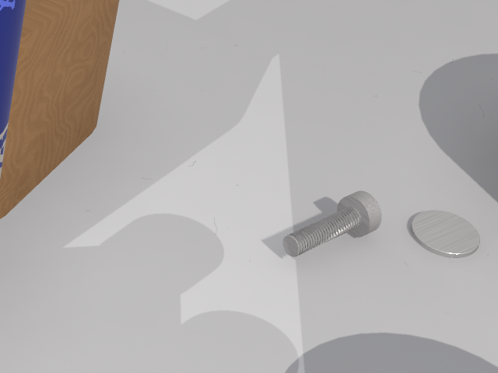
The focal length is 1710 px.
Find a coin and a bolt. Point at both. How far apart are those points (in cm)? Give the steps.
Coin: at (445, 234), depth ~ 61.1 cm
Bolt: at (347, 218), depth ~ 59.2 cm
Offset across the image ~ 3.7 cm
Depth offset = 61.1 - 59.2 = 1.9 cm
Distance = sqrt(offset across the image**2 + depth offset**2) = sqrt(3.7**2 + 1.9**2) = 4.2 cm
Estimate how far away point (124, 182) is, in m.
0.601
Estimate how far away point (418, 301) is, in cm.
57.9
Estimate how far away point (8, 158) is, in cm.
55.5
